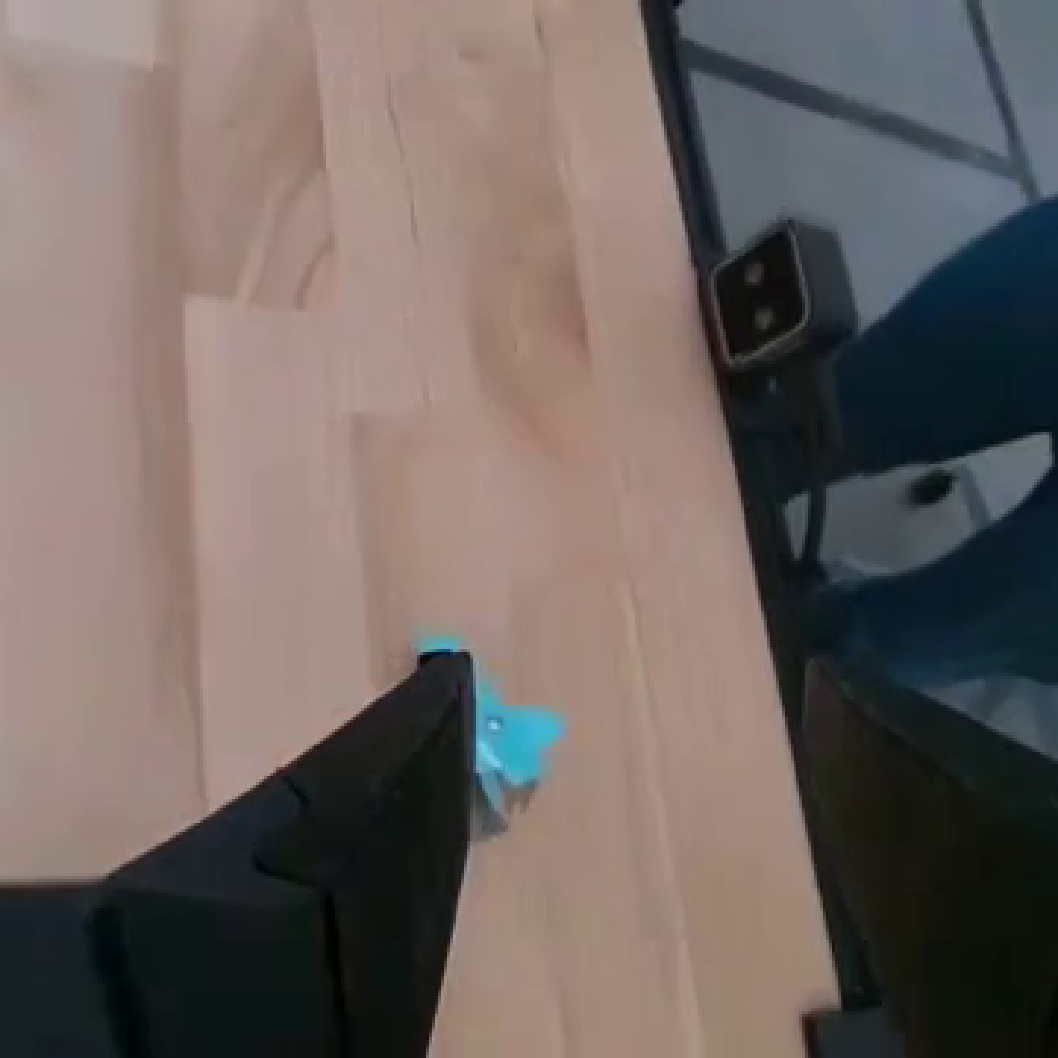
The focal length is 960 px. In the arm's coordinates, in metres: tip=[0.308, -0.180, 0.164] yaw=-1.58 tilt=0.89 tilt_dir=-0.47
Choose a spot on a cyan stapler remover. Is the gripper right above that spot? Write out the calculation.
Cyan stapler remover: pixel (515, 745)
Spot straight below the gripper: (288, 848)
Error right in the image ~ 0.050 m
Error up in the image ~ 0.026 m
Image right, in the arm's axes = (cos(yaw), sin(yaw)) = (cos(-1.58), sin(-1.58)) = (-0.009, -1.000)
Image up, in the arm's axes = (-sin(yaw), cos(yaw)) = (1.000, -0.009)
Move = error right * image right + error up * image up = 0.050 * (-0.009, -1.000) + 0.026 * (1.000, -0.009) = (0.026, -0.050) m
New position = tip + move = (0.308, -0.180) + (0.026, -0.050) = (0.334, -0.230) m
Length of the move = sqrt(0.026**2 + (-0.050)**2) = 0.056 m
Lined up (within 0.02 m)? 0.056 >= 0.02, so no
